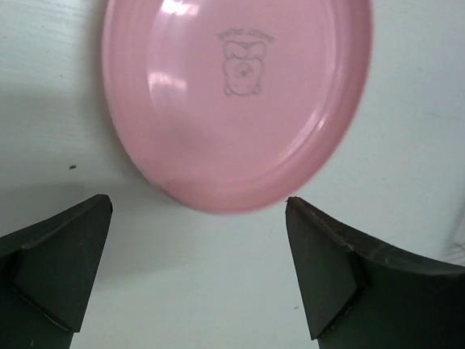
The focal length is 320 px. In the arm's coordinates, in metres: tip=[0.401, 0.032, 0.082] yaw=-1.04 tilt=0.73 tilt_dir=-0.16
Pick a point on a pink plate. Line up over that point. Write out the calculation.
Pink plate: pixel (238, 84)
Where the gripper would land: (154, 168)
Offset right in the picture ≈ 0.071 m
Offset up in the picture ≈ 0.045 m
Picture right, in the arm's axes = (cos(yaw), sin(yaw)) = (cos(-1.04), sin(-1.04)) = (0.506, -0.862)
Picture up, in the arm's axes = (-sin(yaw), cos(yaw)) = (0.862, 0.506)
Move = offset right · picture right + offset up · picture up = 0.071 · (0.506, -0.862) + 0.045 · (0.862, 0.506) = (0.075, -0.038) m
New position = tip + move = (0.401, 0.032) + (0.075, -0.038) = (0.476, -0.006) m
Distance to move = √(0.075² + (-0.038)²) = 0.084 m
Lined up to begin with (within 0.02 m)? 0.084 ≥ 0.02, so no
